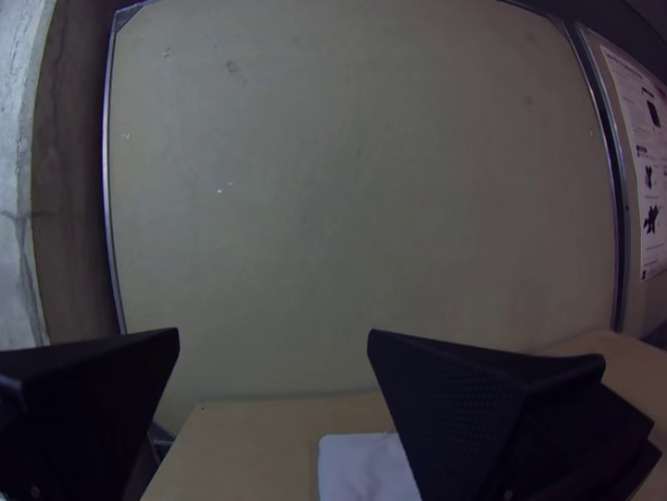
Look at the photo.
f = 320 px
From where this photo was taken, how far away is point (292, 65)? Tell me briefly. Depth: 0.635 meters.
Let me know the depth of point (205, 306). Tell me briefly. Looks like 0.641 meters.
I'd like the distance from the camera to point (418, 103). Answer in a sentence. Its depth is about 0.673 meters.
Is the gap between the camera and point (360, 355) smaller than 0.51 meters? no
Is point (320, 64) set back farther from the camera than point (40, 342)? yes
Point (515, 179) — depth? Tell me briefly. Maybe 0.710 meters.
